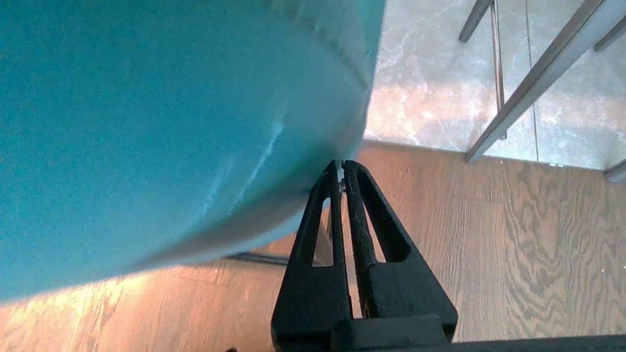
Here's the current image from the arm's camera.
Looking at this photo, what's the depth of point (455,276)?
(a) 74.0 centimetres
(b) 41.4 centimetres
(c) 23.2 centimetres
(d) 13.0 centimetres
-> (a)
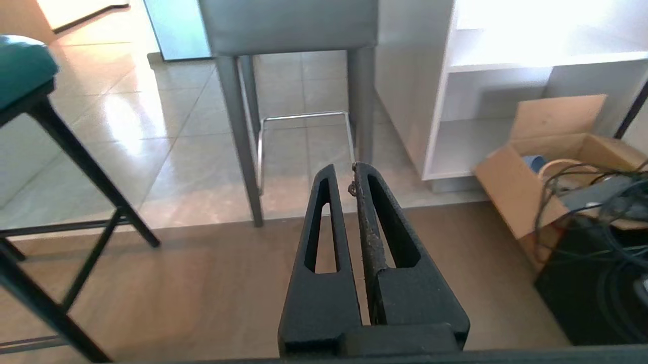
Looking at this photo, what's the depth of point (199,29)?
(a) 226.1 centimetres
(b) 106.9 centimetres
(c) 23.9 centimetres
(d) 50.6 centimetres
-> (a)
